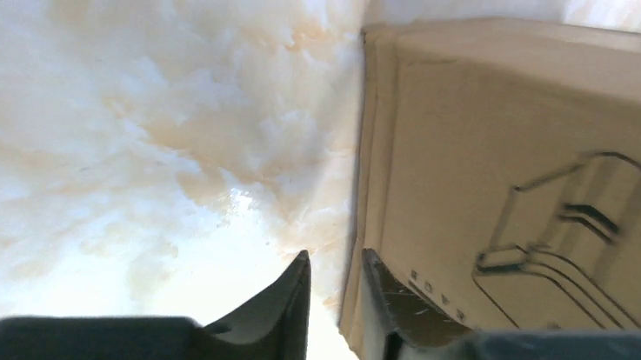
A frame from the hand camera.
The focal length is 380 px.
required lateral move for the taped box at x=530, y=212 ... right
